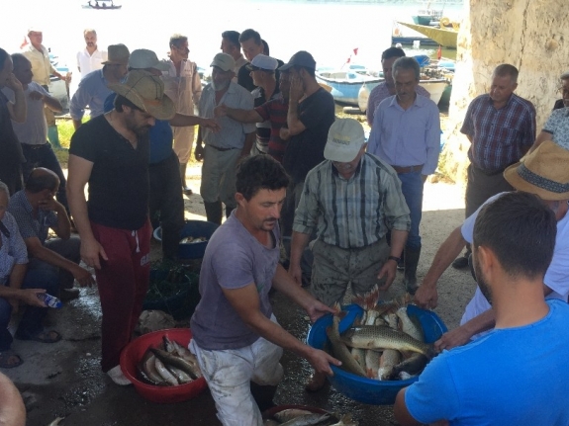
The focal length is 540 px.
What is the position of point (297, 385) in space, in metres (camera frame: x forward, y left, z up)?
(4.50, -0.11, -1.45)

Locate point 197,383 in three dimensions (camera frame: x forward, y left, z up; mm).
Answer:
(4094, 654, -1282)

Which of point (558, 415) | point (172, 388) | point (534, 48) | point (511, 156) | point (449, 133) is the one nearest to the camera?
point (558, 415)

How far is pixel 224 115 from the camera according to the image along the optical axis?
258 inches

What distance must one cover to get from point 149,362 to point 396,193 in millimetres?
2375

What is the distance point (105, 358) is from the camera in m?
4.49

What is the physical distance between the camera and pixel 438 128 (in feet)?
19.4

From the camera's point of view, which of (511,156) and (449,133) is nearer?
(511,156)

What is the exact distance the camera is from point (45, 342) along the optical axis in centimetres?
505

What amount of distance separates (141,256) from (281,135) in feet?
7.39

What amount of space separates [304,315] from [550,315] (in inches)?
152

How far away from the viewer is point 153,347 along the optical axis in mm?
4453

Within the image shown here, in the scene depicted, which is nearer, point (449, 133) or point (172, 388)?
point (172, 388)

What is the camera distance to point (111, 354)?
176 inches

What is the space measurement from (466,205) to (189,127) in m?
4.44

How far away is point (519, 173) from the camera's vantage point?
3.08 m

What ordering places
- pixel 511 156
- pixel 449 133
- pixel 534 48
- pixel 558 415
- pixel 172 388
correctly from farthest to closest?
pixel 449 133 → pixel 534 48 → pixel 511 156 → pixel 172 388 → pixel 558 415

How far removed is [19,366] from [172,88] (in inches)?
187

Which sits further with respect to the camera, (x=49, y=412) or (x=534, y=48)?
(x=534, y=48)

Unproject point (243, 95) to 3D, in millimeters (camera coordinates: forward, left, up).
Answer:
(6644, 495, 1445)

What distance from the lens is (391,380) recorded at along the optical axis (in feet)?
10.5

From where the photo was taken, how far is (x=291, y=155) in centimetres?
594

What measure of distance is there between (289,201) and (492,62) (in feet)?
14.5
